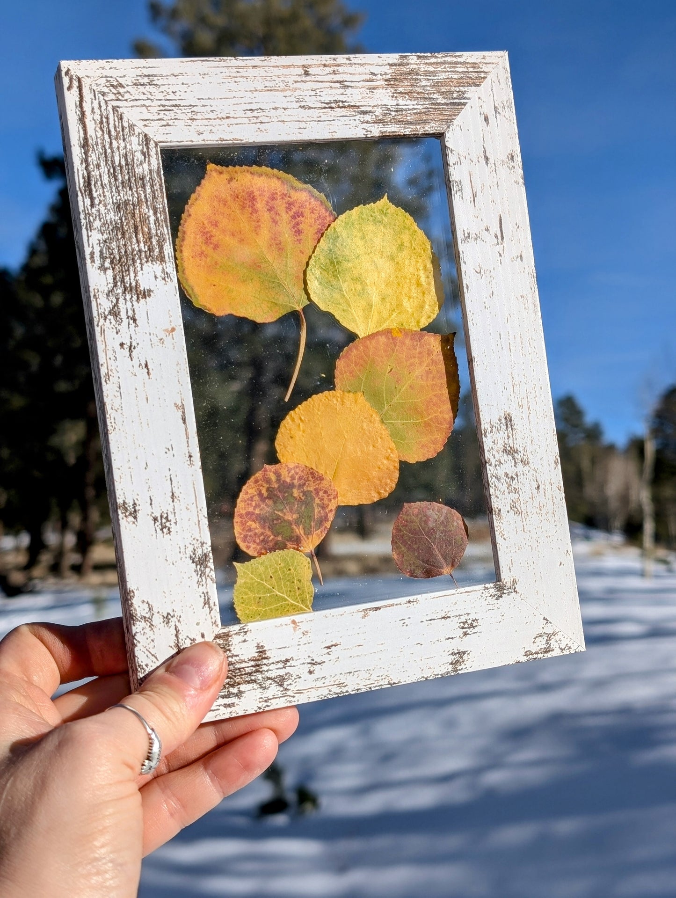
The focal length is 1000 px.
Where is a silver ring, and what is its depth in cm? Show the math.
Pixel: (152, 744)
Edge pixels: (128, 705), (156, 767)
Size in pixels = sqrt((156 - 128)**2 + (767 - 705)**2) = 68 px
Actual size ~ 2.0 cm
Distance = focal length * actual size / size in pixels = 1000 * 2.0 / 68 = 29.4 cm
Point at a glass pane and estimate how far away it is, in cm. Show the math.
Pixel: (270, 356)
Edge pixels: (302, 144), (349, 601)
Size in pixels = sqrt((349 - 302)**2 + (601 - 144)**2) = 459 px
Actual size ~ 15.1 cm
Distance = focal length * actual size / size in pixels = 1000 * 15.1 / 459 = 32.9 cm
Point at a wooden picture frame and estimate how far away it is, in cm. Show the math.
Pixel: (160, 372)
Edge pixels: (232, 62), (398, 682)
Size in pixels = sqrt((398 - 232)**2 + (682 - 62)**2) = 642 px
Actual size ~ 20.5 cm
Distance = focal length * actual size / size in pixels = 1000 * 20.5 / 642 = 31.9 cm
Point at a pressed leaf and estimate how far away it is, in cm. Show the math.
Pixel: (250, 244)
Edge pixels: (248, 165), (286, 398)
Size in pixels = sqrt((286 - 248)**2 + (398 - 165)**2) = 236 px
Actual size ~ 7.7 cm
Distance = focal length * actual size / size in pixels = 1000 * 7.7 / 236 = 32.6 cm
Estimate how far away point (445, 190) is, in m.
0.34
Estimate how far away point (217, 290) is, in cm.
32.0
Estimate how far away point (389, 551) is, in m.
0.34
